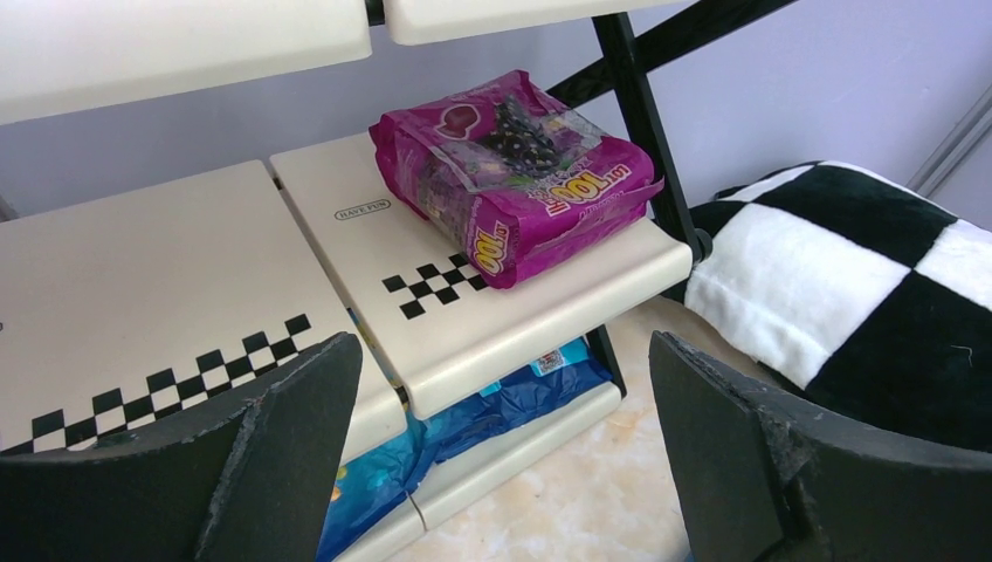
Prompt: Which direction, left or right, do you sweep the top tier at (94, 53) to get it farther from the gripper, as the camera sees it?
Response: Left.

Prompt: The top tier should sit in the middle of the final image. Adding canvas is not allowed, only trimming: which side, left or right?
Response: Right.

